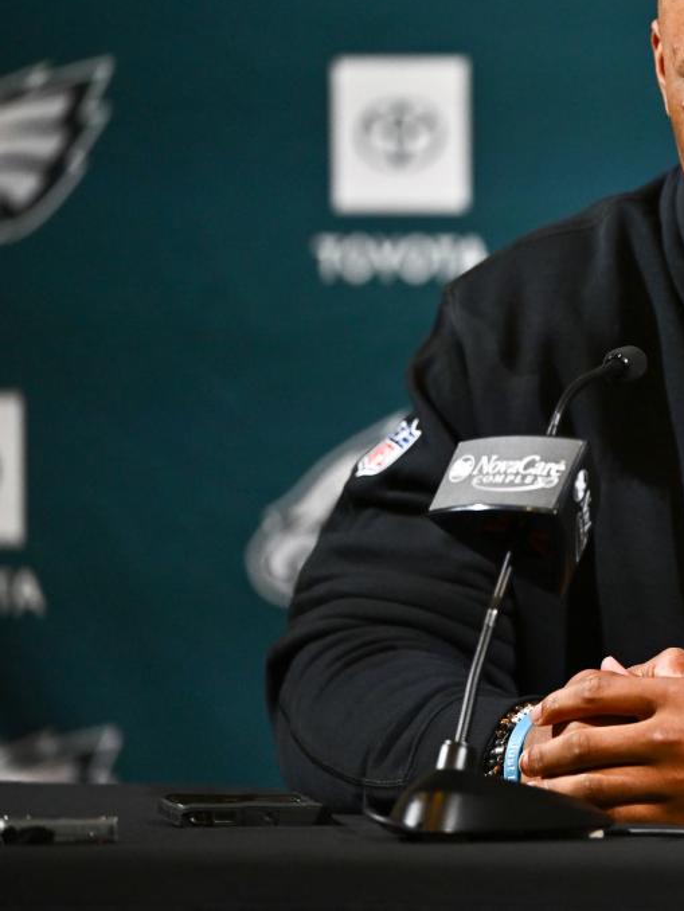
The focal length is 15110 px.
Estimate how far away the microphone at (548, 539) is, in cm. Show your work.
Edges: (610, 350), (566, 839)
Physical size parallel to the image plane ~ 29.3 cm
Size in pixels = sqrt((610 - 566)**2 + (839 - 350)**2) = 491 px
Distance from the camera = focal length * physical size / size in pixels = 15110 * 29.3 / 491 = 901.7 cm
